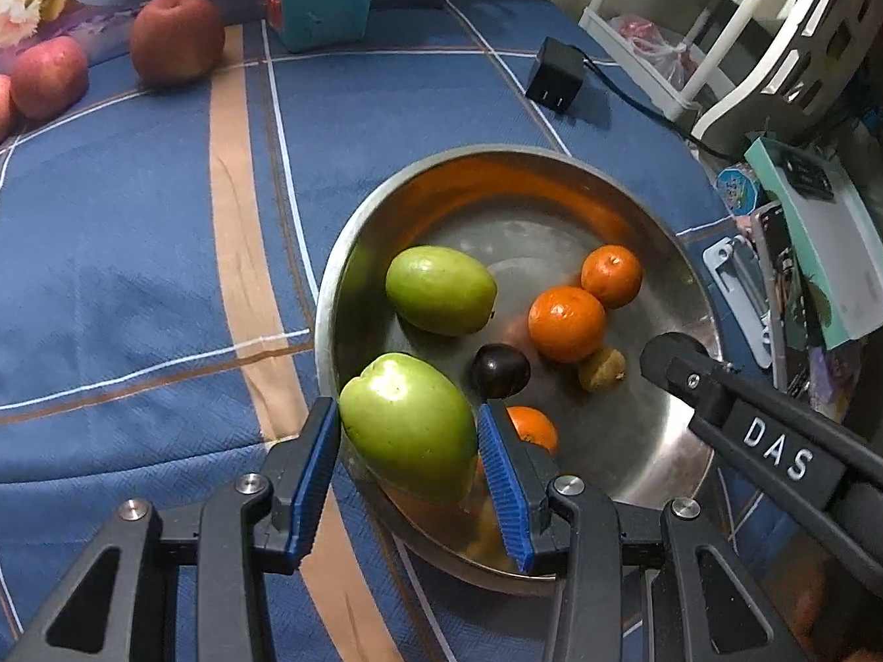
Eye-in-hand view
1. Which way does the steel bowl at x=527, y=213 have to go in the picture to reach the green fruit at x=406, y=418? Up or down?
down
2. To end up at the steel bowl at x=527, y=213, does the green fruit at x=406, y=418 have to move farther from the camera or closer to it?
farther
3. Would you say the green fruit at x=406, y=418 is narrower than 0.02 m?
No.
